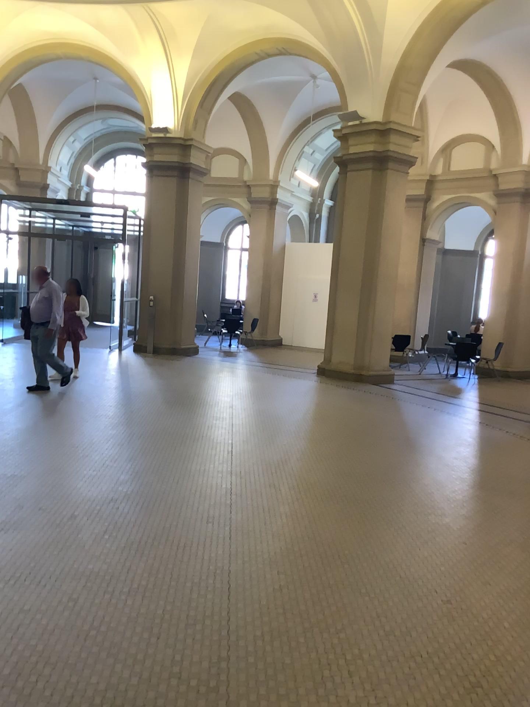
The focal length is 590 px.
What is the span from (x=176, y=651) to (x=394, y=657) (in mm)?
962

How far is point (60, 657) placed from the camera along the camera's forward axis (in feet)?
8.05

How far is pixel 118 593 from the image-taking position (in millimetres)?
2975

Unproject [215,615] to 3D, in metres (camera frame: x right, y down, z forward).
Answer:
(-0.24, 1.30, 2.84)

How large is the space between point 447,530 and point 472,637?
4.30ft

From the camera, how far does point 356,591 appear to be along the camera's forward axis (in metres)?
3.15

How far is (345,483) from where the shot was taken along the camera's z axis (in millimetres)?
4887

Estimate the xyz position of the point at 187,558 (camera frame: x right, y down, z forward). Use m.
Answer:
(-0.44, 1.23, 3.42)

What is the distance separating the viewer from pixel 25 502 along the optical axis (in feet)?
13.3

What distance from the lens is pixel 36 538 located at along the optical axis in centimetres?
353

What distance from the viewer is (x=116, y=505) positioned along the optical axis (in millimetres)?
4129

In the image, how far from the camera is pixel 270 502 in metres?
4.36

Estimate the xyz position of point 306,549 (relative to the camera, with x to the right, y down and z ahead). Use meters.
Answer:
(0.26, 1.25, 3.62)

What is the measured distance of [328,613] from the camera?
9.59ft
